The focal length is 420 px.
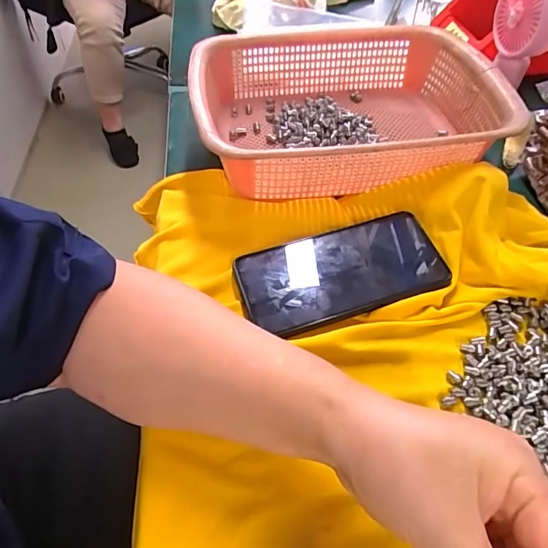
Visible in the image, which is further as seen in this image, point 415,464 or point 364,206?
point 364,206

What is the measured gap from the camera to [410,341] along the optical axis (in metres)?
0.32

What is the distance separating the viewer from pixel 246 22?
24.94 inches

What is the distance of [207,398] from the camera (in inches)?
8.73

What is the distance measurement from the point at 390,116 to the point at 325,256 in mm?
239

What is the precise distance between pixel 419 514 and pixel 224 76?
453 millimetres

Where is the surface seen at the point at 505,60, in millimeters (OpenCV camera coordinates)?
(248, -228, 454)

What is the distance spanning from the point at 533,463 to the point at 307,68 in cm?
45.7

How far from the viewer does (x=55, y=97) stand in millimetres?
1913

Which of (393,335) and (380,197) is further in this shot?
(380,197)

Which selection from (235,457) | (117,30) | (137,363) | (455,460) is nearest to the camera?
(455,460)

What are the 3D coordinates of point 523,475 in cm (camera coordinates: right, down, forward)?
(9.6, 7.7, 16.3)

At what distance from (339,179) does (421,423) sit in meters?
0.24

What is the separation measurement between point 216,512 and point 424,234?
261 mm

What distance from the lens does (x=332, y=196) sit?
1.307ft

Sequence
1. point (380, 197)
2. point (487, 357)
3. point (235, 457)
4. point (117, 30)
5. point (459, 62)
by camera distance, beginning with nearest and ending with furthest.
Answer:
1. point (235, 457)
2. point (487, 357)
3. point (380, 197)
4. point (459, 62)
5. point (117, 30)

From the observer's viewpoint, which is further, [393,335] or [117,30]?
[117,30]

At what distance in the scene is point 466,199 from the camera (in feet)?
1.15

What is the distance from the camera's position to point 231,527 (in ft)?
0.79

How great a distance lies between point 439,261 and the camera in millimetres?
346

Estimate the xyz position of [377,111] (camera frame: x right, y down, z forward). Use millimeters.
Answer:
(121, -190, 495)

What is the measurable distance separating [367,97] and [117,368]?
42.6cm

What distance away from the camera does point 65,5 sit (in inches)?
54.81
